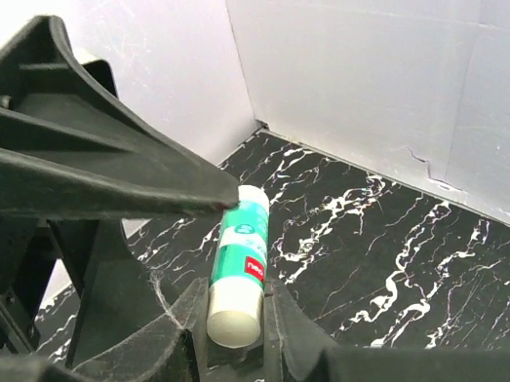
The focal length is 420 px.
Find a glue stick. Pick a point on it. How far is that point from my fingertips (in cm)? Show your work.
Where the fingertips would meet: at (236, 288), depth ≈ 14.9 cm
Glue stick: at (239, 267), depth ≈ 14.1 cm
Ahead = object depth − fingertip depth = 14.1 − 14.9 = -0.8 cm
Right of the fingertips ≈ 0.1 cm
Down from the fingertips ≈ -0.8 cm
Distance = √(ahead² + right² + down²) = √((-0.8)² + 0.1² + (-0.8)²) = 1.1 cm
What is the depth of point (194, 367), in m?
0.085
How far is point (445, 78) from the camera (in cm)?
53.1
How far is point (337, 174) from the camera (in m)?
0.700
